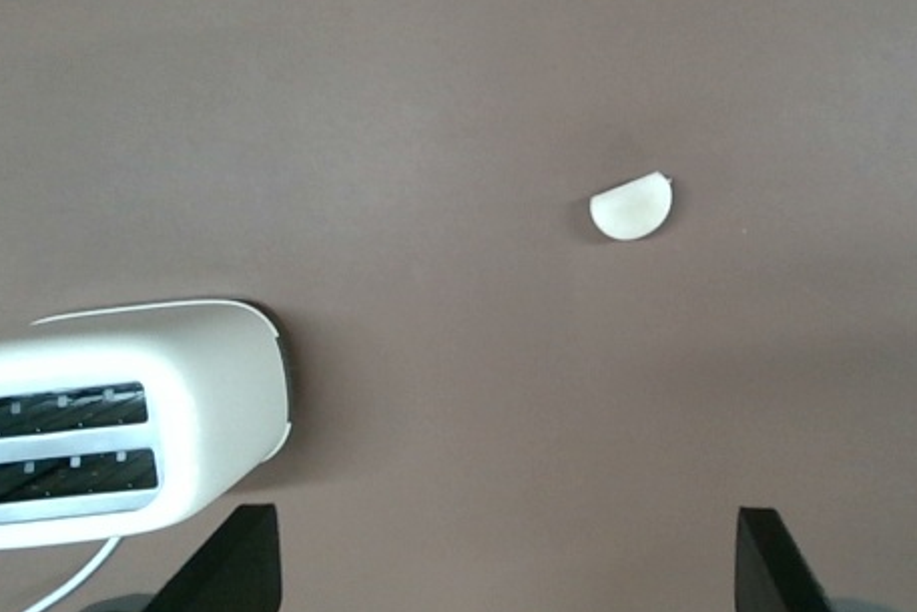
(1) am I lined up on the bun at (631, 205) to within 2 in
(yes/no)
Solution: No
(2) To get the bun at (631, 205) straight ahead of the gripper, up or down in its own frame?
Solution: Up
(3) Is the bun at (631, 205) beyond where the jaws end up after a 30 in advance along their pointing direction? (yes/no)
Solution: No
